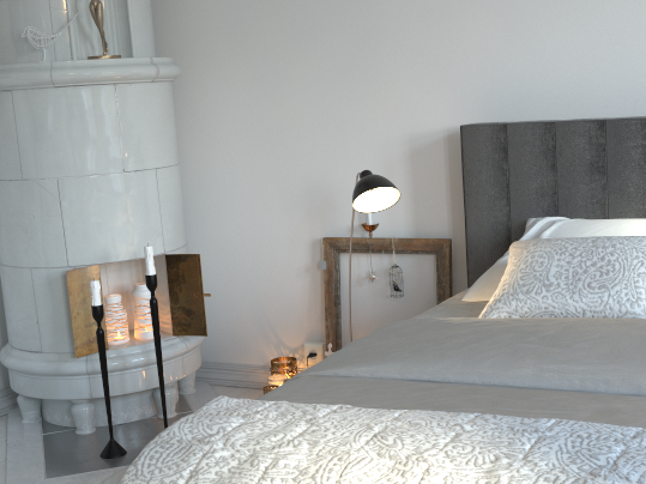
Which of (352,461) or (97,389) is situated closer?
(352,461)

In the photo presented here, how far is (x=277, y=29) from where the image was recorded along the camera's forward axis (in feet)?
13.4

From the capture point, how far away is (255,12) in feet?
13.5

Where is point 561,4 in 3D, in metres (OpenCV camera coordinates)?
(0.80, -0.80, 3.55)

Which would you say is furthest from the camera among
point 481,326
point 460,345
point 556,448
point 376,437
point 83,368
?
point 83,368

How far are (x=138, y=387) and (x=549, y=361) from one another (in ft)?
6.66

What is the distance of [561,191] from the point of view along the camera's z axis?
3482 mm

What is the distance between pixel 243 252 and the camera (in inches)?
171

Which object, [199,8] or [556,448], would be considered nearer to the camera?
[556,448]

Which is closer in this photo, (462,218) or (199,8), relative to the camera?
(462,218)

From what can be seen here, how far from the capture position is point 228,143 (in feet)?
14.1

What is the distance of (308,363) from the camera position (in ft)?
13.9

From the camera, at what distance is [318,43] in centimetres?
402

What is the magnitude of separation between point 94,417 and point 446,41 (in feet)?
6.15

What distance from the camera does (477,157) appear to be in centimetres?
360

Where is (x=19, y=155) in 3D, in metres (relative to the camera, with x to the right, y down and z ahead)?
(-1.06, -0.30, 3.80)

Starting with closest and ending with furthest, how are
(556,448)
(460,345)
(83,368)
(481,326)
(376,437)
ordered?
(556,448), (376,437), (460,345), (481,326), (83,368)

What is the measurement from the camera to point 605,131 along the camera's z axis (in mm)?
3382

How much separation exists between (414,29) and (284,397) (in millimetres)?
1880

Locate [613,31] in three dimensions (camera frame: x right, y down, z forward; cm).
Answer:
(96, -69, 348)

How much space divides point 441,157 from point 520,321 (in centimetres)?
133

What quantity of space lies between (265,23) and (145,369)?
1388 millimetres

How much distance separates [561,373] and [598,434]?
500 mm
